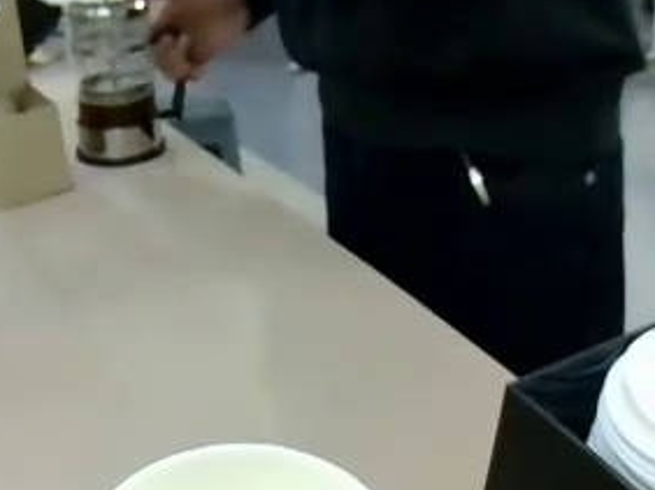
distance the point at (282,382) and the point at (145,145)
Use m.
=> Somewhere around 0.423 meters.
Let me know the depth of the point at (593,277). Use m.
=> About 0.720 meters.
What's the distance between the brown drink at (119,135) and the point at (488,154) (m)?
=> My estimate is 0.401 meters.
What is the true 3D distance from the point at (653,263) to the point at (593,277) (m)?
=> I'd say 2.118 meters.
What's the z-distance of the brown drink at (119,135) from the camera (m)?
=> Close to 0.870 meters.
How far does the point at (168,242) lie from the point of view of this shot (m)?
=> Around 0.719 meters.
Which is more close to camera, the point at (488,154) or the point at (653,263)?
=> The point at (488,154) is closest.
